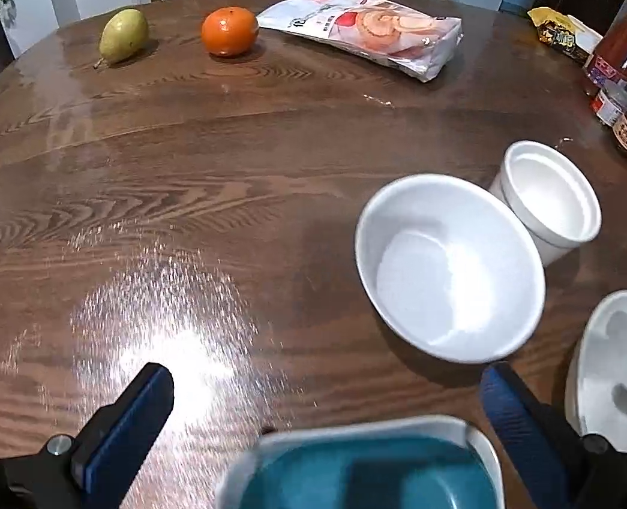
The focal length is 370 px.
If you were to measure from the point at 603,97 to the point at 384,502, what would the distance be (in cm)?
53.9

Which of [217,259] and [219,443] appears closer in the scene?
[219,443]

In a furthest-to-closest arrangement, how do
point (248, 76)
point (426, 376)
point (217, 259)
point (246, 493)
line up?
point (248, 76) > point (217, 259) > point (426, 376) > point (246, 493)

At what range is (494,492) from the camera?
0.478 feet

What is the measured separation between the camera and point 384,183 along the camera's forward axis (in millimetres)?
274

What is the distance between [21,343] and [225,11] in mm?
350

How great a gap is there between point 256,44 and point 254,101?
0.369ft

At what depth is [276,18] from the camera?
0.37m

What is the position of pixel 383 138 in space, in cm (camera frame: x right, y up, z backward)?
(5.9, 10.0, -30.0)

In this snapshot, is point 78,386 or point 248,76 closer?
point 78,386

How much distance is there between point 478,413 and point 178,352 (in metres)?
0.18

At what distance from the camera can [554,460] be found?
0.06 m

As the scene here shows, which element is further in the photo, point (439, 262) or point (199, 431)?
point (439, 262)

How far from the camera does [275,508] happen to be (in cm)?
15.4

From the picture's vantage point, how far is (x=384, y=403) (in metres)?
0.20

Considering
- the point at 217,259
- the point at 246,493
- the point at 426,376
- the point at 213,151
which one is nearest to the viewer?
the point at 246,493

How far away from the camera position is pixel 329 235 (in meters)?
0.25

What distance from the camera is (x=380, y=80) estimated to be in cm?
34.5

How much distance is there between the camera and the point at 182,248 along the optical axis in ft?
0.77

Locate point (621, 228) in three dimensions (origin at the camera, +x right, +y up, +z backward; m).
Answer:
(0.319, 0.030, -0.283)

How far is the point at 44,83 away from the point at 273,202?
0.36 meters

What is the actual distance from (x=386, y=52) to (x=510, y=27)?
378 millimetres

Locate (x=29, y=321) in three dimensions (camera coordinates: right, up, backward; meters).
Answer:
(-0.199, -0.045, -0.197)
